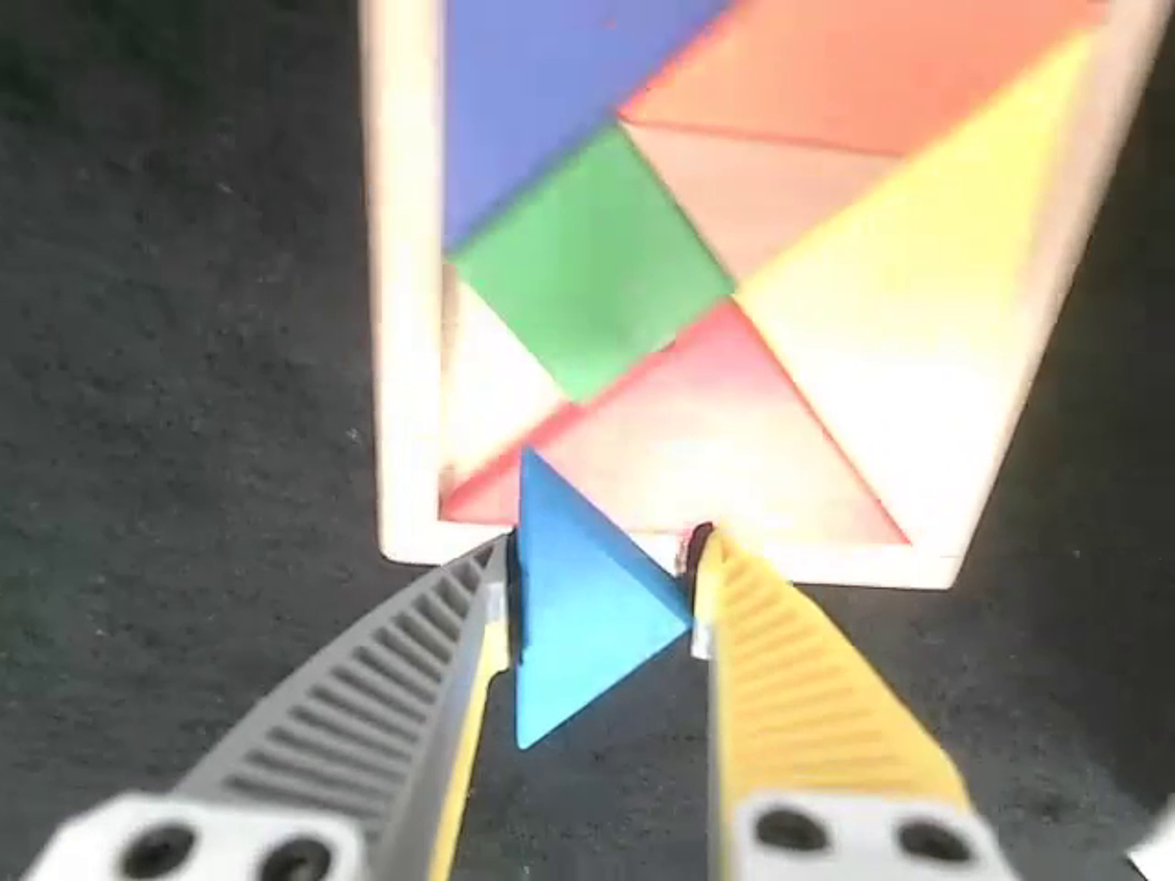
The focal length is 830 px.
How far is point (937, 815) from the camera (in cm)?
7.4
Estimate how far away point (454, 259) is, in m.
0.145
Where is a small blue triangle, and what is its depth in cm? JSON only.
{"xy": [579, 623], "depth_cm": 12.4}
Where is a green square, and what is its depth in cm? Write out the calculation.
Position in the image: (592, 256)
Endpoints: (511, 332), (674, 203)
Apparent size = √((674 − 511)² + (332 − 203)²) = 208 px
True size ≈ 3.6 cm
Depth = focal length × true size ÷ apparent size = 830 × 3.6 ÷ 208 = 14.4 cm
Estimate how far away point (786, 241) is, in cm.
14.6
